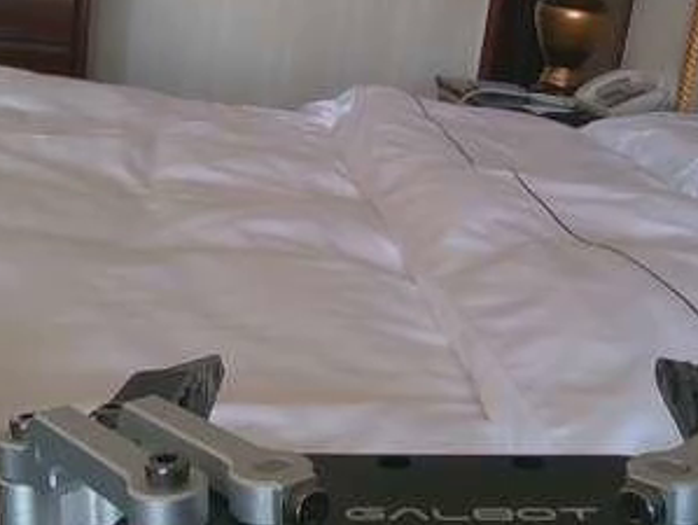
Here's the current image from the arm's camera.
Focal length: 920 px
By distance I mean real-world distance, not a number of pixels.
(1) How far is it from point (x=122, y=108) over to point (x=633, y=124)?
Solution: 96.3cm
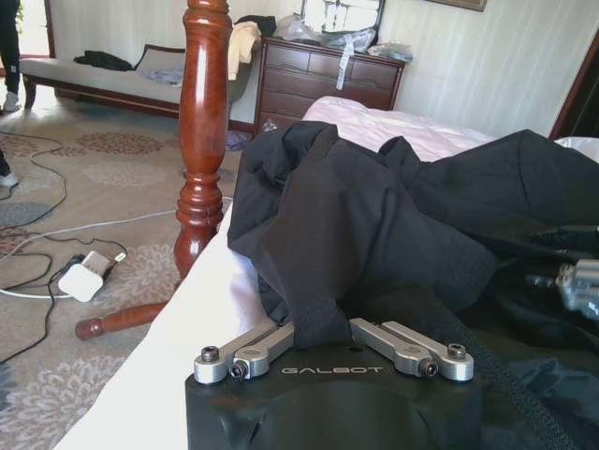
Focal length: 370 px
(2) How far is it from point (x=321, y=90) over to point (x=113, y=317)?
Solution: 263.8cm
